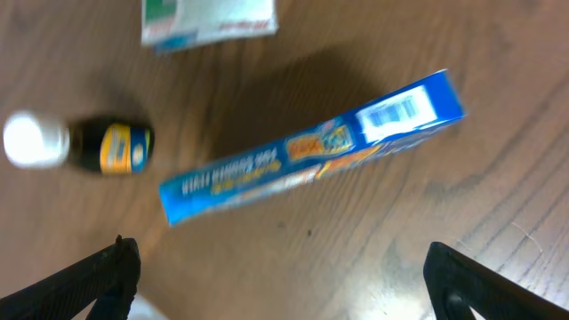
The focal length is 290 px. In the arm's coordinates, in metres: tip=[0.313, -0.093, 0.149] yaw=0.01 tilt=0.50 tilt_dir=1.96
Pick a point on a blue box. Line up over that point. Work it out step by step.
Blue box: at (394, 123)
Going straight down, the gripper lands at: (319, 205)
Offset right in the image ≈ 0.045 m
Offset up in the image ≈ 0.054 m
Image right, in the arm's axes = (cos(yaw), sin(yaw)) = (cos(0.01), sin(0.01)) = (1.000, 0.010)
Image up, in the arm's axes = (-sin(yaw), cos(yaw)) = (-0.010, 1.000)
Move = offset right * image right + offset up * image up = 0.045 * (1.000, 0.010) + 0.054 * (-0.010, 1.000) = (0.044, 0.054) m
New position = tip + move = (0.313, -0.093) + (0.044, 0.054) = (0.357, -0.039) m
Length of the move = sqrt(0.044^2 + 0.054^2) = 0.070 m
Lined up before moving (within 0.02 m)? 0.070 >= 0.02, so no
